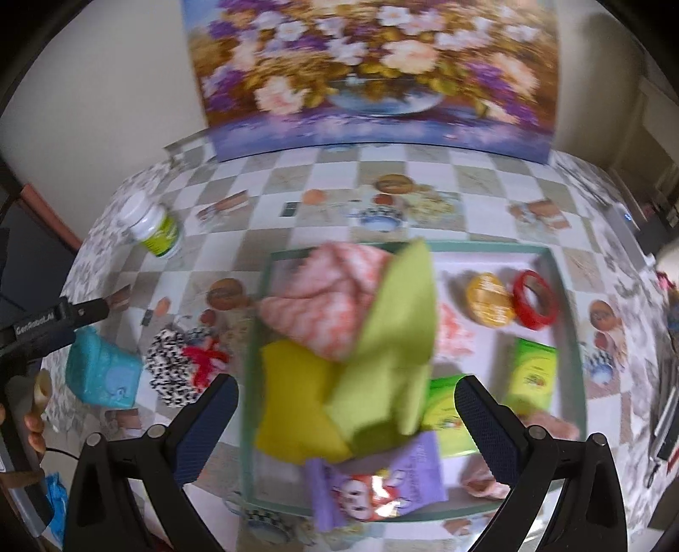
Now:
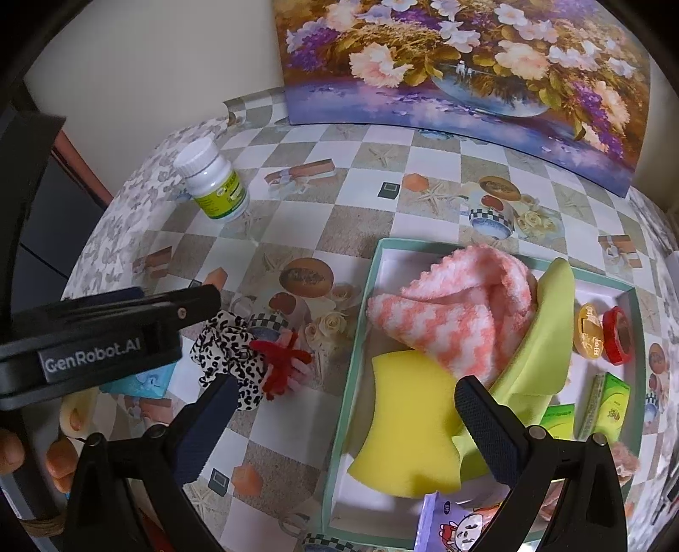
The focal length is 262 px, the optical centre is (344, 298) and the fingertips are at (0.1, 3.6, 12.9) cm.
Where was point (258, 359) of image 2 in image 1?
[191, 362]
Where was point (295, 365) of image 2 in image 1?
[214, 363]
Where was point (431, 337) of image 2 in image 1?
[293, 324]
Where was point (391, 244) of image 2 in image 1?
[279, 256]
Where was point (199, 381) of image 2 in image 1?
[151, 385]
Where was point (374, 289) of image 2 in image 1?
[265, 295]
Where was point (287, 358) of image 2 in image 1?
[207, 359]
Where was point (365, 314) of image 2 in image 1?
[255, 315]
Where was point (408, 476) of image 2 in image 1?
[297, 446]
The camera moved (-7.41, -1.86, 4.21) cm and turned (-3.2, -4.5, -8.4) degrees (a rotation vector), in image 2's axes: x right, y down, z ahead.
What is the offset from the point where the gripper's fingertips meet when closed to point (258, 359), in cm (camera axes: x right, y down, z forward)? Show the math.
In image 1: (191, 362)
Lens distortion: too large to triangulate
Estimated depth ~ 19.6 cm
Right of the camera ~ -6.8 cm
Down from the camera ~ 4.8 cm
From the fingertips = (right, down, depth) - fingertips = (-6.8, 4.8, 19.6) - (0.1, 3.6, 12.9) = (-6.9, 1.2, 6.7) cm
Would closing now pinch that exact spot? no
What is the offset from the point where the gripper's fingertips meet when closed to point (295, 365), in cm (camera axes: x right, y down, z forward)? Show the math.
In image 1: (214, 363)
Lens distortion: too large to triangulate
Estimated depth ~ 18.9 cm
Right of the camera ~ -3.6 cm
Down from the camera ~ 5.0 cm
From the fingertips = (right, down, depth) - fingertips = (-3.6, 5.0, 18.9) - (0.1, 3.6, 12.9) = (-3.7, 1.4, 6.0) cm
Would closing now pinch that exact spot? no
